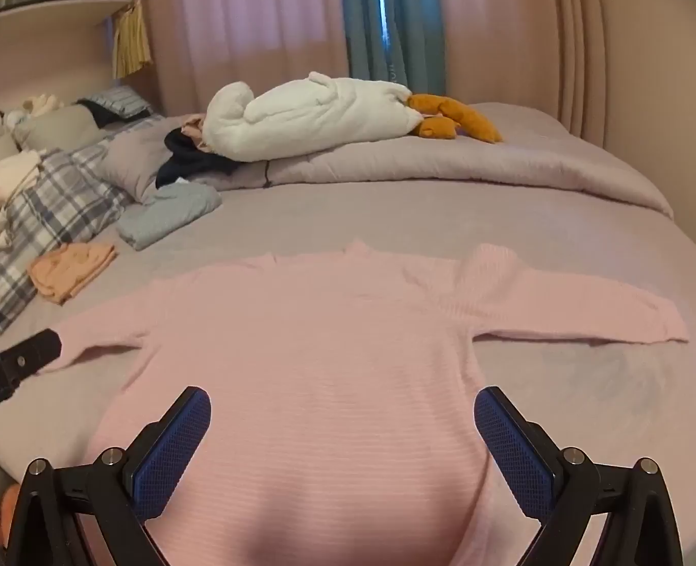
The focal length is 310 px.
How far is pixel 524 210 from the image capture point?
20.38 inches

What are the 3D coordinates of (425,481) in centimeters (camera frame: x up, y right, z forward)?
(-14.0, 5.6, 18.6)

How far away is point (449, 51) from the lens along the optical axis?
105.2 centimetres

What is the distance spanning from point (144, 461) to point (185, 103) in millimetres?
1777

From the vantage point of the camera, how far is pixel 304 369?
28.2 centimetres

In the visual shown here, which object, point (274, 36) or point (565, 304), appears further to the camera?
point (274, 36)

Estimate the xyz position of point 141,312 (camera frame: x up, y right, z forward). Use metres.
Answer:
(-0.039, -0.298, 0.381)

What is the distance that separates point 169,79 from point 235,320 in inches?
63.94

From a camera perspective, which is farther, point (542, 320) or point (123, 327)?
point (123, 327)

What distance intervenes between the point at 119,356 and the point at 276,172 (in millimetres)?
549

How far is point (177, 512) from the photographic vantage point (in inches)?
6.64

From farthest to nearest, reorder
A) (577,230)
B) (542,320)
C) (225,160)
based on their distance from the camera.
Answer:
1. (225,160)
2. (577,230)
3. (542,320)

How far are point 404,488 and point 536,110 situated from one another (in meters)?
1.466

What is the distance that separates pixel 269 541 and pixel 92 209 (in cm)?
92.1

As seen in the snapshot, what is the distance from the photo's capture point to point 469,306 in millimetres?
332

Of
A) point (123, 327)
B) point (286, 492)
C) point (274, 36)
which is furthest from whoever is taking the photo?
point (274, 36)

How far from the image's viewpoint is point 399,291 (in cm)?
35.6

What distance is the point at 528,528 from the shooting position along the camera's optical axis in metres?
0.141

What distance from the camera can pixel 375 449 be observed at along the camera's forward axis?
213 millimetres

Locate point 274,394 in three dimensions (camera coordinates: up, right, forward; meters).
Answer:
(-0.098, -0.065, 0.261)

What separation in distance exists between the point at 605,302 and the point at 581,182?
42.8 cm

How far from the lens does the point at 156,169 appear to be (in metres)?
0.784
